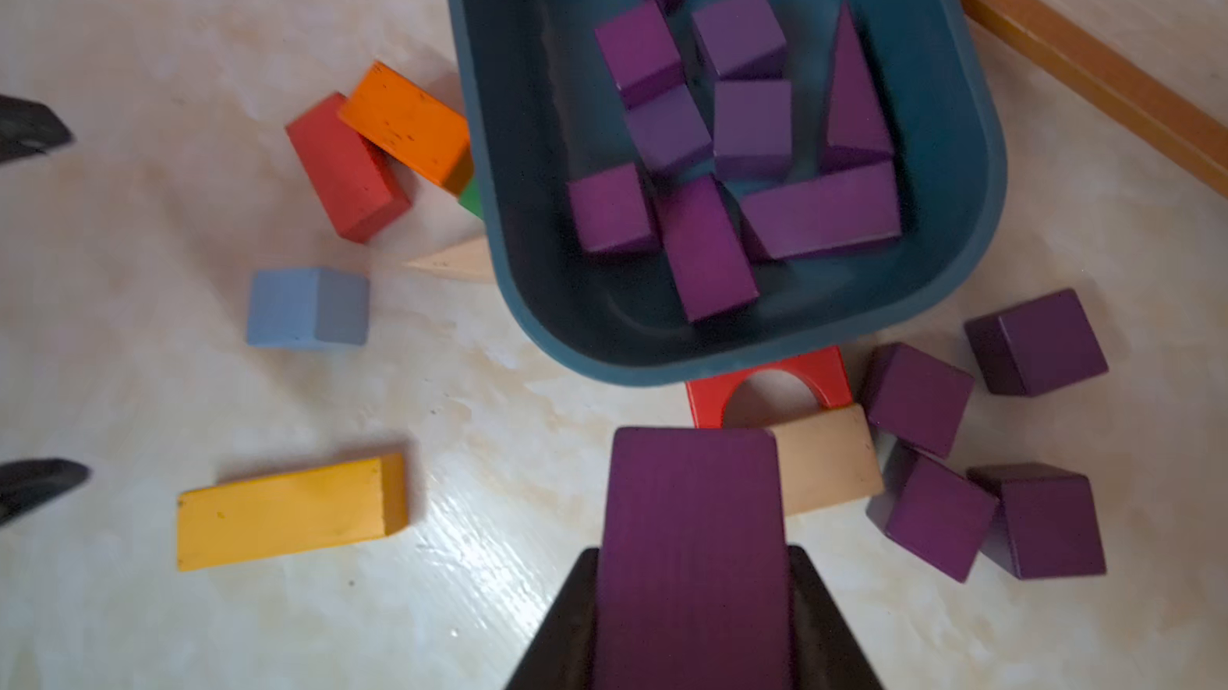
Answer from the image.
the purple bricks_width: 3.0 centimetres
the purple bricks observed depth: 20.4 centimetres
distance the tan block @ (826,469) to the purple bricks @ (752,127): 12.1 centimetres
